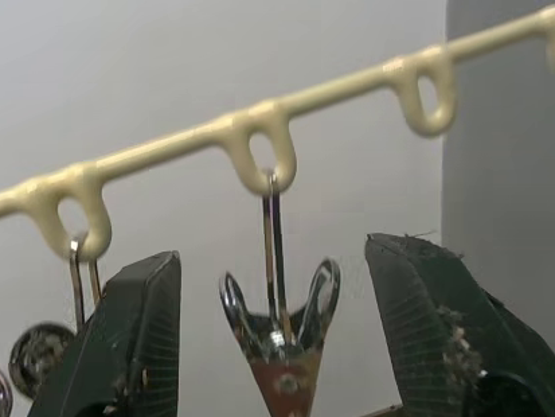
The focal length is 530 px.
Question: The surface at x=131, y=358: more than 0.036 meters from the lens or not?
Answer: Yes.

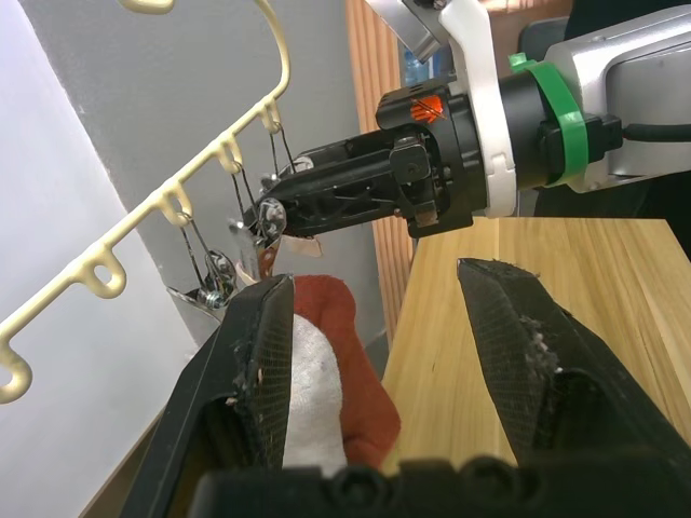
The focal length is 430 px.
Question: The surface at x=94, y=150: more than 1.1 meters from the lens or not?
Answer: No.

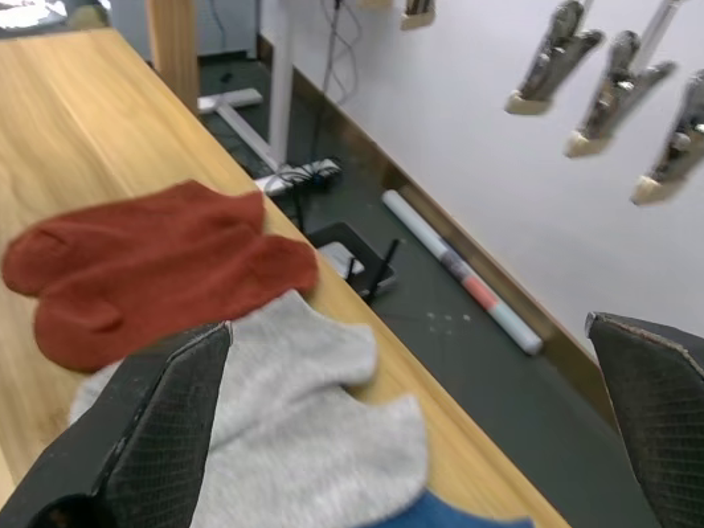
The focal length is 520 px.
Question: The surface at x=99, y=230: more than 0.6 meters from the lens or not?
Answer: No.

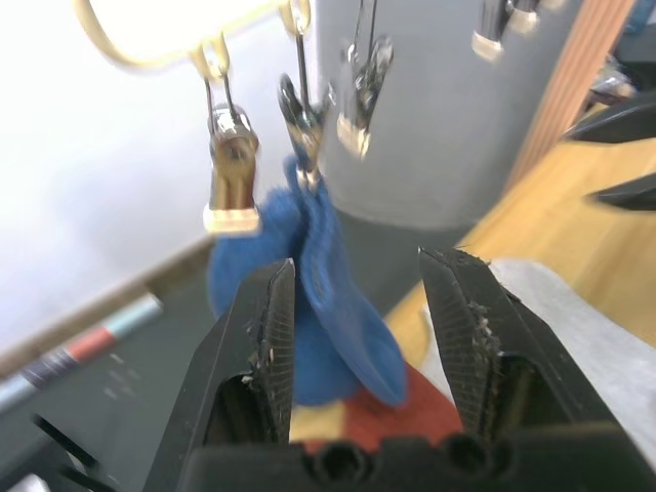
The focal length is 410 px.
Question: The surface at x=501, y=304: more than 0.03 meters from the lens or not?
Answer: Yes.

